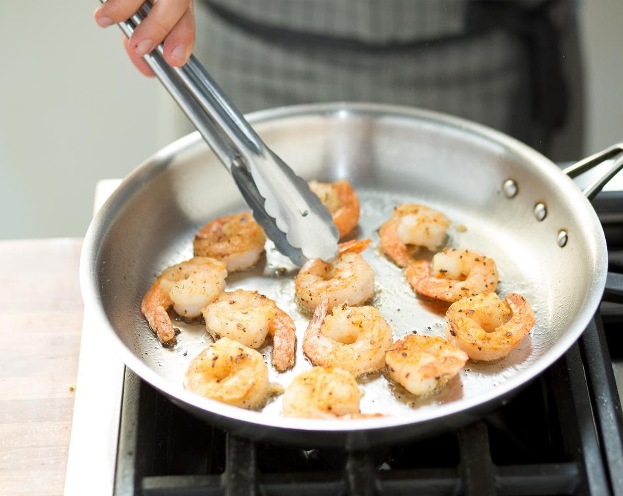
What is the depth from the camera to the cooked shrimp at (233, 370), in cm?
63.0
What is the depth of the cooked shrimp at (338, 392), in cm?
60.8
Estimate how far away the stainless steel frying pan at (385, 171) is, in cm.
74.2
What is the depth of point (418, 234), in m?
0.749
